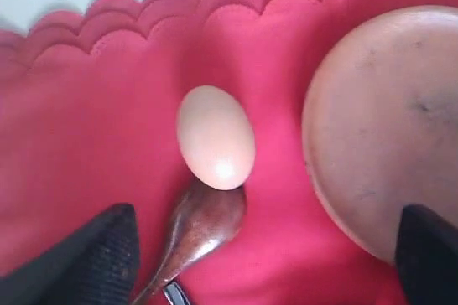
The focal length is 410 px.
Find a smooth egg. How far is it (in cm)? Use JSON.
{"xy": [215, 137], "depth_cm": 21.3}
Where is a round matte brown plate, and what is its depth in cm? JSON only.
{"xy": [428, 126], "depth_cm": 24.2}
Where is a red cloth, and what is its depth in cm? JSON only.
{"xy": [101, 126], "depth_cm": 25.3}
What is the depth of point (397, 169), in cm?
24.0
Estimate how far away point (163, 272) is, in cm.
23.7
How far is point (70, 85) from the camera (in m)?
0.256
